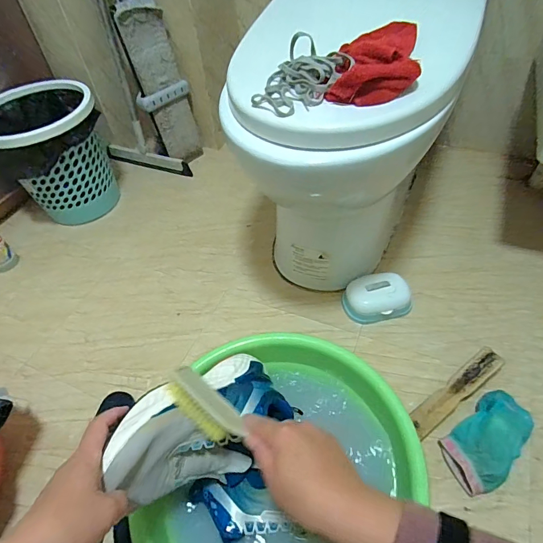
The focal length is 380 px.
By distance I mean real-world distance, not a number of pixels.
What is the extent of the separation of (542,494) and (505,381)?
0.560 feet

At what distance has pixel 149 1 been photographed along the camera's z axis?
0.88 meters

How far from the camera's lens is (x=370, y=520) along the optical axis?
11.73 inches

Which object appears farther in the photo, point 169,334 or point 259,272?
point 259,272

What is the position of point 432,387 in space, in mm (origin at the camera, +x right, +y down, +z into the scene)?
(275, 198, 643)

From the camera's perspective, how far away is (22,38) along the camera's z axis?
0.99m

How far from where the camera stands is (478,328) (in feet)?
2.43

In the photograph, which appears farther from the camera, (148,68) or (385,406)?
(148,68)

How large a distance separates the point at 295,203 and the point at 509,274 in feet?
1.55

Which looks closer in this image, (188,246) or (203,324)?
(203,324)

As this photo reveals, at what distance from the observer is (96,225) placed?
0.98 metres

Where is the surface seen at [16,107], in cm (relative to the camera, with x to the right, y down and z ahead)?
(-60.0, -38.7, 89.0)

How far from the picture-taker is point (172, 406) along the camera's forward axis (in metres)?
0.42

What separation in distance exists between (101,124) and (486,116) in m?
1.06

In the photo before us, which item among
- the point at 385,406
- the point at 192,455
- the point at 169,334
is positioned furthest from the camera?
the point at 169,334

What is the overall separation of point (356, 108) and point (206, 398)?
0.38m

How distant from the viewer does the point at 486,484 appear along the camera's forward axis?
1.777ft

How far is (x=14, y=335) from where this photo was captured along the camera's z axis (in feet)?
2.61

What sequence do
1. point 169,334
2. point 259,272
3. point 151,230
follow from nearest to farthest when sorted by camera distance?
point 169,334 → point 259,272 → point 151,230

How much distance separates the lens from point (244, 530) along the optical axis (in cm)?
46.5

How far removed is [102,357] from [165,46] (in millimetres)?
760

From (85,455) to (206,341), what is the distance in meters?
0.41

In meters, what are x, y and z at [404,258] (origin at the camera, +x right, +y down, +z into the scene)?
(0.301, -0.030, 0.854)
